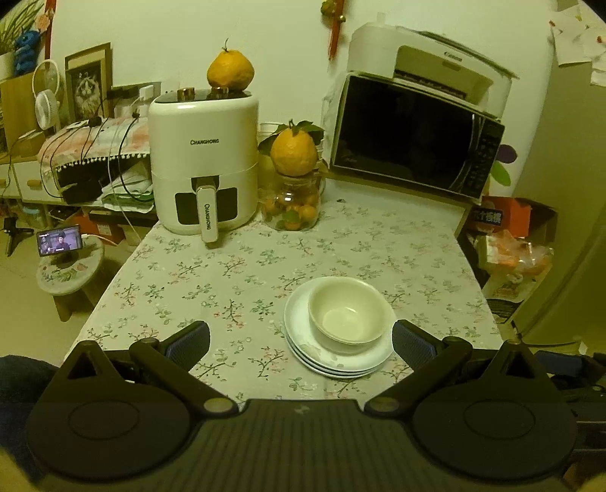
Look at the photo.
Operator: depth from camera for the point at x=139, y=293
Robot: 44cm
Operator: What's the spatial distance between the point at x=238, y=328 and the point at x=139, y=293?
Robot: 20cm
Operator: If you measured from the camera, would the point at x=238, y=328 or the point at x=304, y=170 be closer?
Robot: the point at x=238, y=328
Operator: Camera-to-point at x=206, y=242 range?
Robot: 57cm
